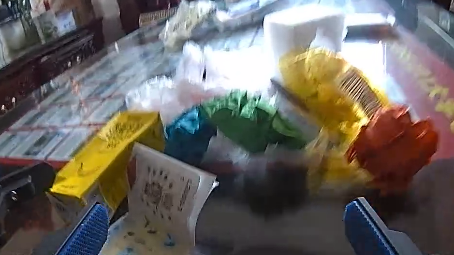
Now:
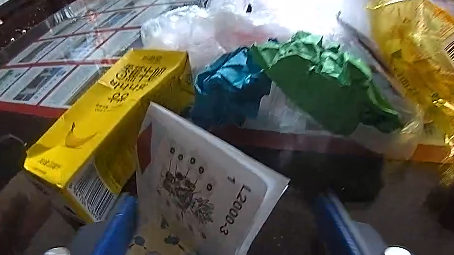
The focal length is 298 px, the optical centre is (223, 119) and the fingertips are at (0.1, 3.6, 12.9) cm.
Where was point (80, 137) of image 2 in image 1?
[88, 170]
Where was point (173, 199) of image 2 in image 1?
[150, 199]
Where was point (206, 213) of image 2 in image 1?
[169, 201]
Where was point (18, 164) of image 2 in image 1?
[47, 186]
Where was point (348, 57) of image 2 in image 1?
[257, 103]
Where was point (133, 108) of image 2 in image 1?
[123, 150]
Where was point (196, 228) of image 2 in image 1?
[165, 215]
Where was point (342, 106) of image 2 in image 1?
[255, 135]
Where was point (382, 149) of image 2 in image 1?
[298, 162]
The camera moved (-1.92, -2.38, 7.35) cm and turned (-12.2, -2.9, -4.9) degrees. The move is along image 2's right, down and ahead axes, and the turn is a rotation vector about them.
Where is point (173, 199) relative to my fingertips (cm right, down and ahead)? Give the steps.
In image 1: (150, 199)
Lens distortion: small
Without the rotation = (150, 199) rotated by (12.2, 2.9, 4.9) degrees = (164, 128)
Disparity in y = 128 - 199 = -71 px
Pixels from centre = 128 - 119 = 9 px
Depth = (focal length * move down - pixels from centre * move ahead) / disparity = (298 * (-2.38) - 9 * 7.35) / (-71) = (-709.24 - 66.15) / (-71) = -775.39 / (-71) = 10.9 cm
Right of the camera ~ -1.9 cm
Down from the camera ~ 3.1 cm
From the fingertips = (right, down, depth) - fingertips = (-1.9, 3.1, 10.9) - (0.1, 3.6, 12.9) = (-2.0, -0.5, -2.0) cm
Would the fingertips close on that exact spot? maybe
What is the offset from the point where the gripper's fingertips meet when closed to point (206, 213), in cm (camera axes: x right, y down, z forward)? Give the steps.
In image 1: (169, 201)
Lens distortion: small
Without the rotation = (169, 201) rotated by (12.2, 2.9, 4.9) degrees = (182, 131)
Disparity in y = 131 - 213 = -82 px
Pixels from centre = 131 - 119 = 12 px
Depth = (focal length * move down - pixels from centre * move ahead) / disparity = (298 * (-2.38) - 12 * 7.35) / (-82) = (-709.24 - 88.2) / (-82) = -797.44 / (-82) = 9.7 cm
Right of the camera = (x - centre x) * depth / focal length = (206 - 223) * 9.7 / 298 = -0.6 cm
Down from the camera = (y - centre y) * depth / focal length = (213 - 119) * 9.7 / 298 = 3.1 cm
From the fingertips = (right, down, depth) - fingertips = (-0.6, 3.1, 9.7) - (0.1, 3.6, 12.9) = (-0.7, -0.5, -3.2) cm
Would the fingertips close on that exact spot? maybe
